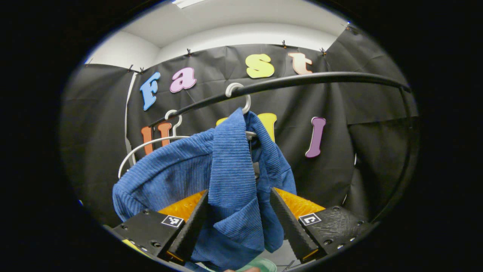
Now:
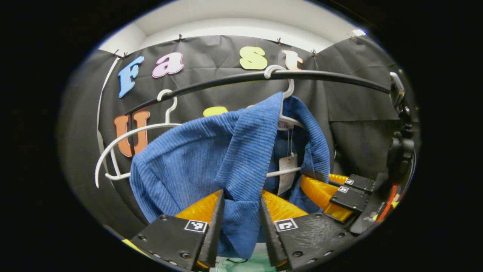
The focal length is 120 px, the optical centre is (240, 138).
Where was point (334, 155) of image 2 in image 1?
[355, 161]
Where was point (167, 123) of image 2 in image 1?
[174, 136]
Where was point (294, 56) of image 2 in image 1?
[301, 57]
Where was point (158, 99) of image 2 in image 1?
[165, 118]
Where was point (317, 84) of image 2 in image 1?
[332, 85]
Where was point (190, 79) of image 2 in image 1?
[203, 93]
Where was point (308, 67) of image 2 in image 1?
[319, 67]
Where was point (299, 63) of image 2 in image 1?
[308, 65]
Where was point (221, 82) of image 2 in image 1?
[198, 106]
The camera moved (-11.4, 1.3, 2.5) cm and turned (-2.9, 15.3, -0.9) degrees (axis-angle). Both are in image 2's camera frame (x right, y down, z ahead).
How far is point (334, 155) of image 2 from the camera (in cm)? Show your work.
In image 1: (355, 161)
Lens distortion: too large to triangulate
Depth by eye ≈ 66.6 cm
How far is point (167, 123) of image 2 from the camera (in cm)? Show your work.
In image 1: (174, 136)
Lens distortion: too large to triangulate
Depth by eye ≈ 22.7 cm
